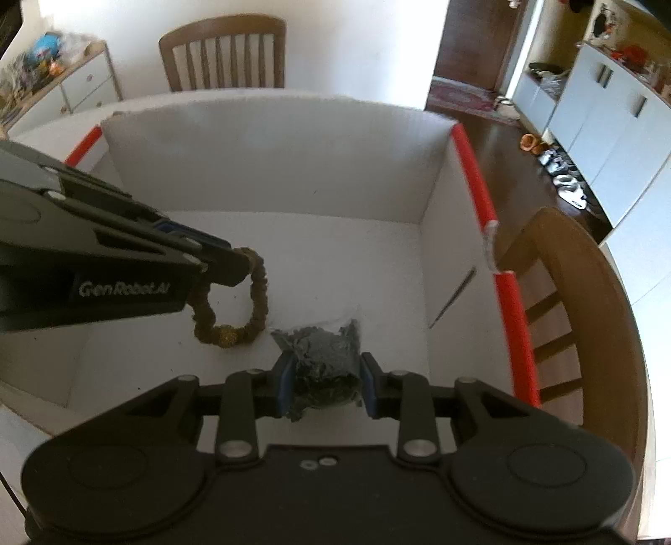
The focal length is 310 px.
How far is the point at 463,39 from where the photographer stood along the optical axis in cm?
181.2

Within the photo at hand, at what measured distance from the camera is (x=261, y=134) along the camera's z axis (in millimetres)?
202

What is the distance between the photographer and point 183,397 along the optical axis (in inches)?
3.01

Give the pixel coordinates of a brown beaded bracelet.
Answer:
(258, 289)

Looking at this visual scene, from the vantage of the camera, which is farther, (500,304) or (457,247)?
(457,247)

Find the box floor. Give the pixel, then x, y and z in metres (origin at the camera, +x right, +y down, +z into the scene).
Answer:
(336,260), at (0.006, -0.020, 0.244)

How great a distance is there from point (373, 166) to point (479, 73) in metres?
2.890

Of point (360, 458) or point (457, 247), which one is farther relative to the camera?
point (457, 247)

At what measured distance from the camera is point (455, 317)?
0.171m

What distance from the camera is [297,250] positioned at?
9.73 inches

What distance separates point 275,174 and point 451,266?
14.9cm

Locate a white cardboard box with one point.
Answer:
(260, 138)

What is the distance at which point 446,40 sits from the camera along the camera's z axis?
1842 mm

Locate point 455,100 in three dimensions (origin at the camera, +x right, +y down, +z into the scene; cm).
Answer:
(98.3, -144.8, 197.8)

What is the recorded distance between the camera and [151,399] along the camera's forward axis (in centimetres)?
7.5

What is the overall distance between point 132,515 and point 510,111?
9.326 feet

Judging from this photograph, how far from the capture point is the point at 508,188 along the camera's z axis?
1.505 meters

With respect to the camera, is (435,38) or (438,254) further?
(435,38)

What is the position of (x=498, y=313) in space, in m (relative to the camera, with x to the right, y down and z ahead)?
(0.074, 0.012, 0.122)

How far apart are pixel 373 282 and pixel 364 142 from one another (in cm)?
10.4
